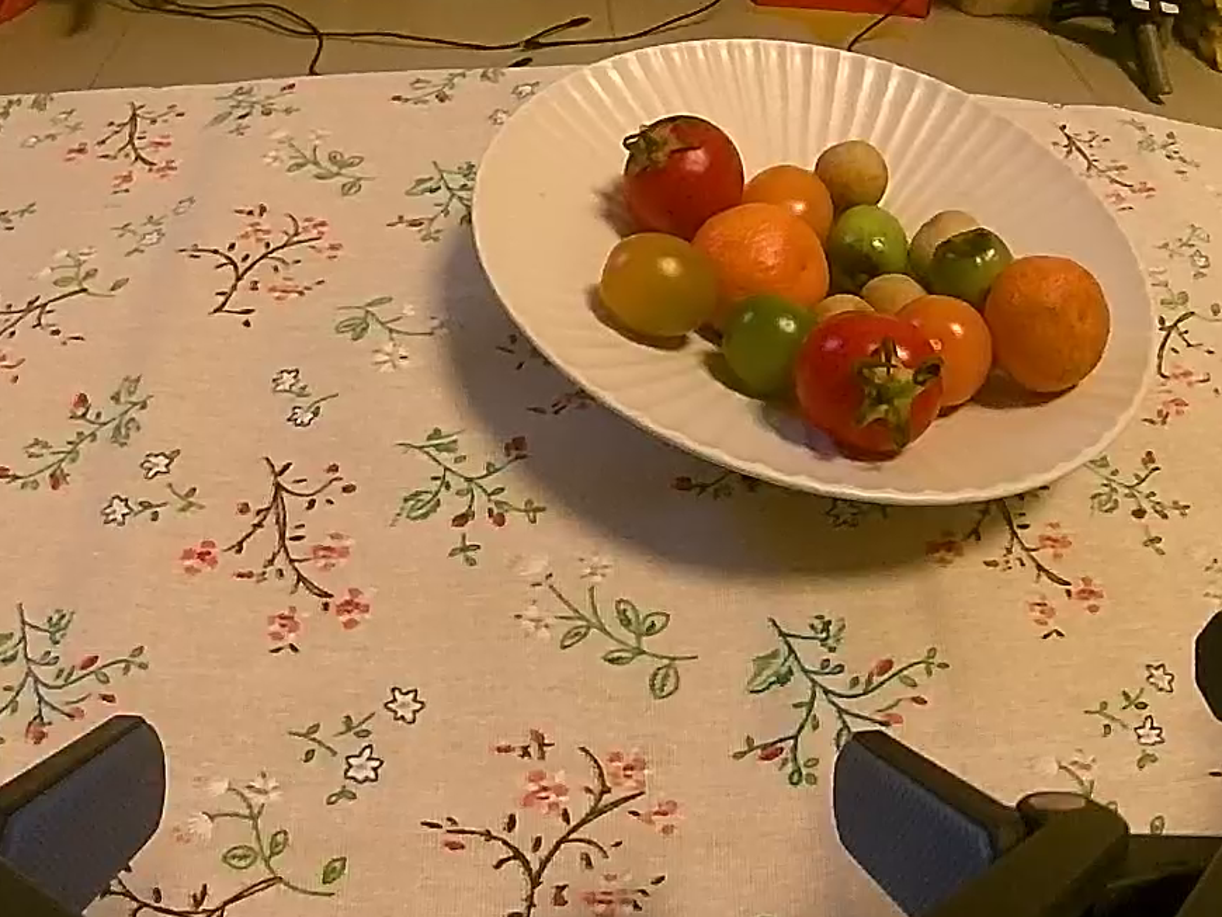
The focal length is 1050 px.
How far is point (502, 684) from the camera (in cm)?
24.9
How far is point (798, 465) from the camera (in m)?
0.237
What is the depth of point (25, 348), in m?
0.317
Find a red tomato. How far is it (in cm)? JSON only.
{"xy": [870, 377], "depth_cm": 23.1}
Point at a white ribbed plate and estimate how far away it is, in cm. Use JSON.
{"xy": [784, 104], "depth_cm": 34.7}
